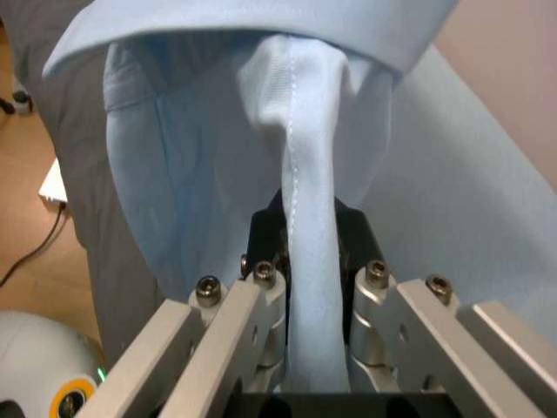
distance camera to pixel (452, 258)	0.53 m.
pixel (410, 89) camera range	0.60 m.
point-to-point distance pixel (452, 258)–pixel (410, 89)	0.27 m.
